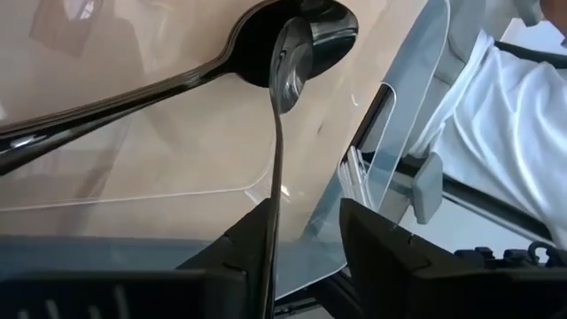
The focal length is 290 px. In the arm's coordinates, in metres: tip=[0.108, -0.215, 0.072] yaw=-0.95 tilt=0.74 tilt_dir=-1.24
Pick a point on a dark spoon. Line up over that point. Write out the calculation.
Dark spoon: at (30, 137)
Where the gripper would land: (202, 135)
Offset right in the image ≈ -0.072 m
Offset up in the image ≈ 0.026 m
Image right, in the arm's axes = (cos(yaw), sin(yaw)) = (cos(-0.95), sin(-0.95)) = (0.582, -0.813)
Image up, in the arm's axes = (-sin(yaw), cos(yaw)) = (0.813, 0.582)
Move = offset right × image right + offset up × image up = -0.072 × (0.582, -0.813) + 0.026 × (0.813, 0.582) = (-0.021, 0.074) m
New position = tip + move = (0.108, -0.215) + (-0.021, 0.074) = (0.087, -0.141) m
Distance to move = √((-0.021)² + 0.074²) = 0.077 m
Lined up already (within 0.02 m)? 0.077 ≥ 0.02, so no
